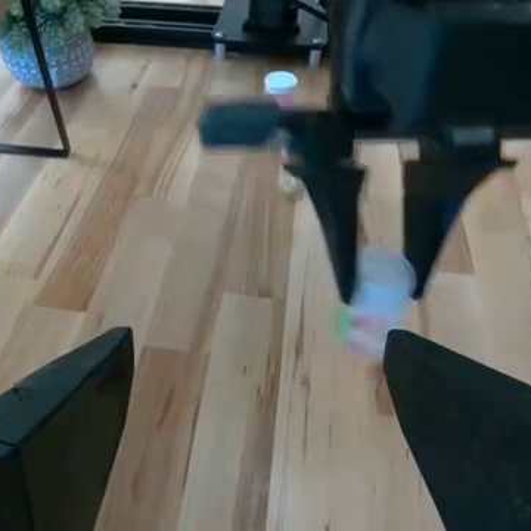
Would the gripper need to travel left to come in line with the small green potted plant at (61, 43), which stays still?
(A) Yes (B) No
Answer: (A) Yes
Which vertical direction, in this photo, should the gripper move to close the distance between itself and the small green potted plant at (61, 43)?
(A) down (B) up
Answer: (B) up
